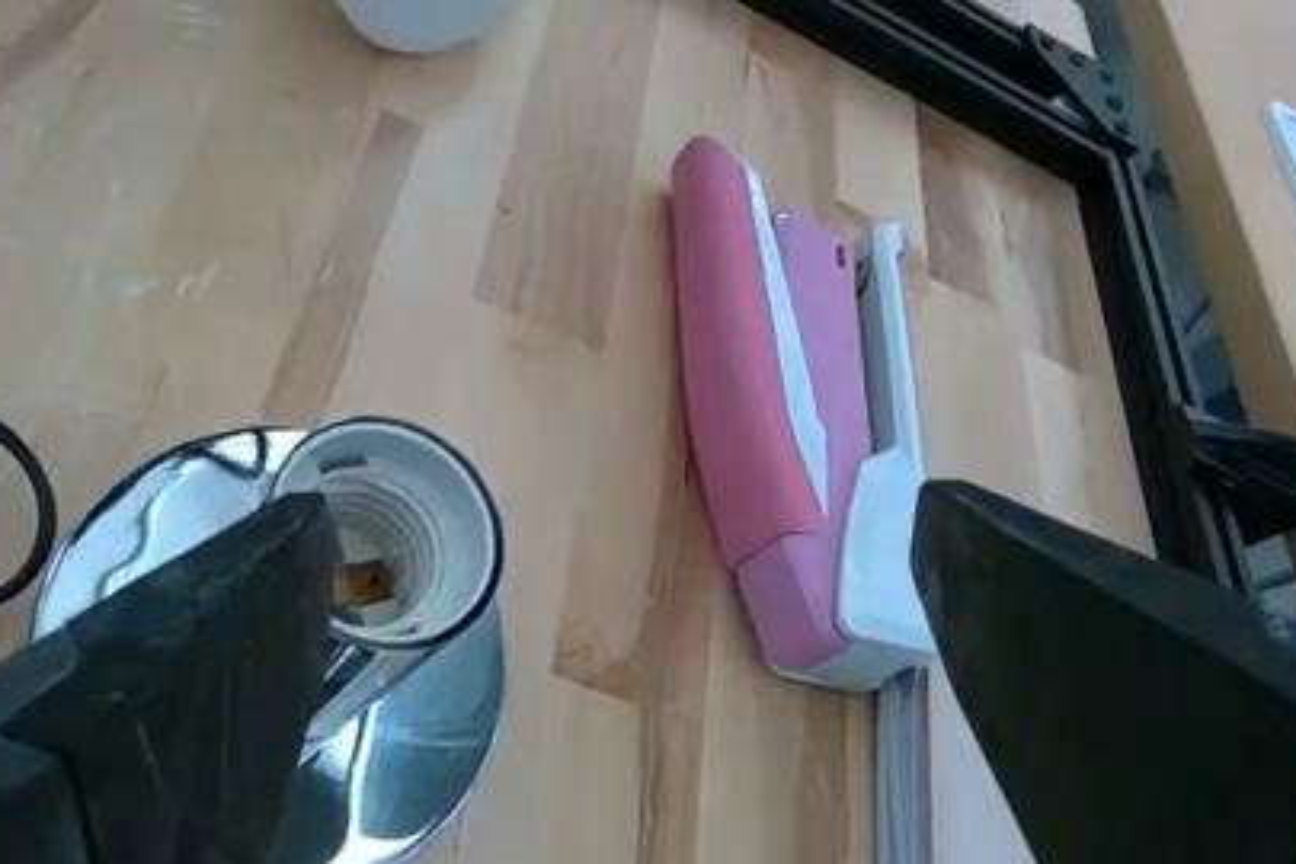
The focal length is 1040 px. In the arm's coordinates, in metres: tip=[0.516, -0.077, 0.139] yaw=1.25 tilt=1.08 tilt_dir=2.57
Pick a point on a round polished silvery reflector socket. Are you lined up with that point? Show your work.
Round polished silvery reflector socket: pixel (430, 724)
Where the gripper would land if lowered straight down: (297, 828)
Gap right in the picture ~ 0.025 m
Gap up in the picture ~ 0.023 m
Picture right, in the arm's axes = (cos(yaw), sin(yaw)) = (cos(1.25), sin(1.25)) = (0.315, 0.949)
Picture up, in the arm's axes = (-sin(yaw), cos(yaw)) = (-0.949, 0.315)
Move = gap right * picture right + gap up * picture up = 0.025 * (0.315, 0.949) + 0.023 * (-0.949, 0.315) = (-0.014, 0.031) m
New position = tip + move = (0.516, -0.077) + (-0.014, 0.031) = (0.502, -0.046) m
Length of the move = sqrt((-0.014)**2 + 0.031**2) = 0.034 m
Lined up (within 0.02 m)? 0.034 >= 0.02, so no
